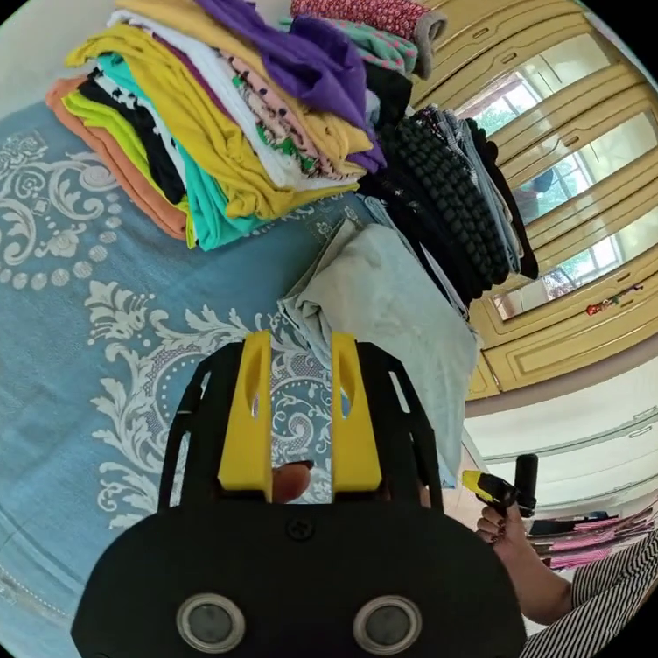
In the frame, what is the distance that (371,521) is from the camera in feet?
0.15

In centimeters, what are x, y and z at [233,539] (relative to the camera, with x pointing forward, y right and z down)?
(3.9, -2.0, 4.7)

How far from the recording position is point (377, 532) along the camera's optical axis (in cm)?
4.4

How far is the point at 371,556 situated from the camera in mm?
39

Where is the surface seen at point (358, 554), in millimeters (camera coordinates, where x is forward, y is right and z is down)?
(40, 8, 49)

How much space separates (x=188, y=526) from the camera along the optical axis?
0.129ft

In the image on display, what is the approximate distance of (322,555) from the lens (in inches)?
1.54

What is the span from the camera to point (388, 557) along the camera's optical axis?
3.9cm

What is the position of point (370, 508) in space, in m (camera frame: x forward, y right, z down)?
(0.049, 0.011, 0.043)

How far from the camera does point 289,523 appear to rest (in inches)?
1.77

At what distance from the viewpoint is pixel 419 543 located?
0.04m

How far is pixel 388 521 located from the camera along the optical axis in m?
0.05
